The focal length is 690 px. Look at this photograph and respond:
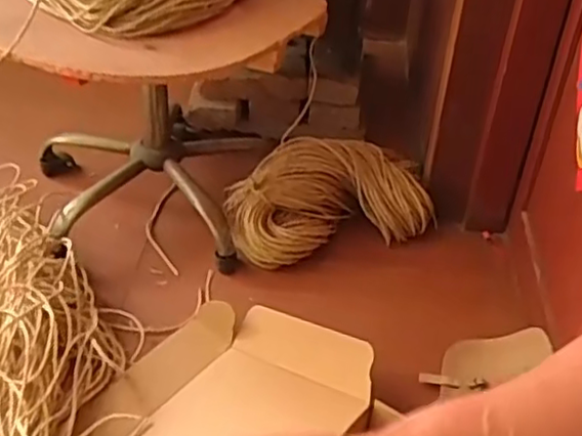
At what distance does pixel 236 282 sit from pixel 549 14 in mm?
640

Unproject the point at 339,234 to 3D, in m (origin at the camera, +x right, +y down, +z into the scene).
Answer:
(0.085, 0.030, 1.207)

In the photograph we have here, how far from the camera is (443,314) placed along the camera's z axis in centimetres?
113.3

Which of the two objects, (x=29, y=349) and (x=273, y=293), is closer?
(x=29, y=349)

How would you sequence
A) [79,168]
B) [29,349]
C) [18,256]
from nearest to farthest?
[29,349]
[18,256]
[79,168]

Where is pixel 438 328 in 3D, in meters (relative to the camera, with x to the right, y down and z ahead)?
(0.240, 0.180, 1.120)

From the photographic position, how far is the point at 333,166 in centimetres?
120.3

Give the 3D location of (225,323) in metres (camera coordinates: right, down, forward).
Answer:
(-0.096, 0.157, 1.038)

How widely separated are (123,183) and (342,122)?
46.3 cm

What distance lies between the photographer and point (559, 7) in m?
0.967

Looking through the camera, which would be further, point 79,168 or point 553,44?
point 79,168

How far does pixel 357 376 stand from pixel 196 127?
28.41 inches

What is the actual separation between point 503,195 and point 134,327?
71.8cm

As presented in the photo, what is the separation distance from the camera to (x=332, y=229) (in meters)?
1.206

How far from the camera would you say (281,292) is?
1.150 metres

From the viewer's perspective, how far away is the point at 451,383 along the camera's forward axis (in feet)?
3.263

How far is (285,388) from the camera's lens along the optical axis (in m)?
0.958

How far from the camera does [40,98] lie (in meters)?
1.300

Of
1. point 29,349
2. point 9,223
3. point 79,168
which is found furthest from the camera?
point 79,168

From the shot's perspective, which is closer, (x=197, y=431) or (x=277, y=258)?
(x=197, y=431)

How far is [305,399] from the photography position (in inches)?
36.88

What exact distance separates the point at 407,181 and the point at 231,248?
34.9cm

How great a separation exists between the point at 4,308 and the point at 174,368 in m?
0.245
